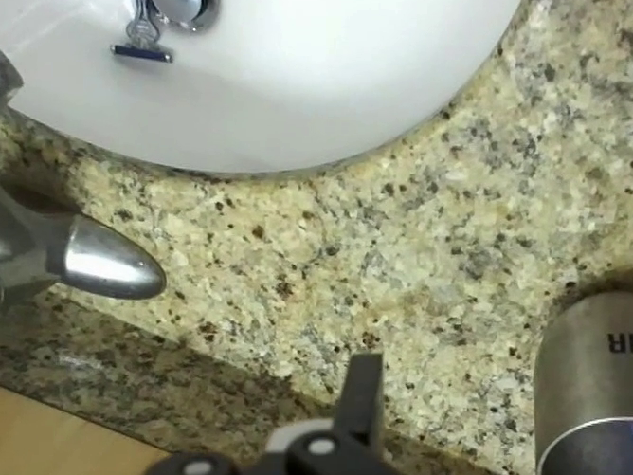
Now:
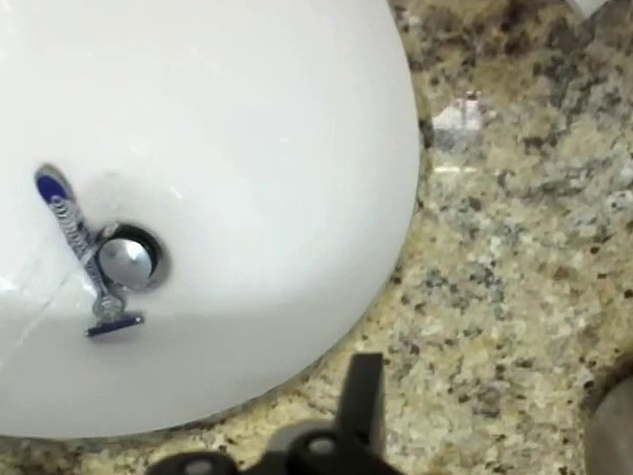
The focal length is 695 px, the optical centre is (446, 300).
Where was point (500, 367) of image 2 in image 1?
[502, 236]
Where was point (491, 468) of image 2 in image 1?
[451, 323]
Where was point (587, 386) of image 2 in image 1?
[569, 285]
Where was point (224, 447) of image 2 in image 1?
[220, 206]
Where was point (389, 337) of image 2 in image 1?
[415, 167]
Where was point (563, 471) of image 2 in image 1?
[512, 352]
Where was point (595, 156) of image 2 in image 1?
out of view
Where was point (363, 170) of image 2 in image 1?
out of view
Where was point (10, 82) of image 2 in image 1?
out of view
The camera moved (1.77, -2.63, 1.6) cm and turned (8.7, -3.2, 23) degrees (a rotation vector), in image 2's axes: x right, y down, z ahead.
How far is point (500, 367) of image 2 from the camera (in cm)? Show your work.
Match in image 1: (502, 236)
Lens distortion: small
Corrected for the turn = (502, 236) rotated by (-8.7, 3.2, -23) degrees = (531, 314)
Disparity in y = 314 - 367 = -53 px
Pixels from centre = 314 - 300 = 14 px
Depth = (focal length * move down - pixels from centre * move ahead) / disparity = (695 * (-2.63) - 14 * 1.6) / (-53) = (-1827.85 - 22.4) / (-53) = -1850.25 / (-53) = 34.9 cm
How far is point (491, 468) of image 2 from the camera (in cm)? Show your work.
Match in image 1: (451, 323)
Lens distortion: small
Corrected for the turn = (451, 323) rotated by (-8.7, 3.2, -23) degrees = (519, 416)
Disparity in y = 416 - 468 = -52 px
Pixels from centre = 416 - 300 = 116 px
Depth = (focal length * move down - pixels from centre * move ahead) / disparity = (695 * (-2.63) - 116 * 1.6) / (-52) = (-1827.85 - 185.6) / (-52) = -2013.45 / (-52) = 38.7 cm
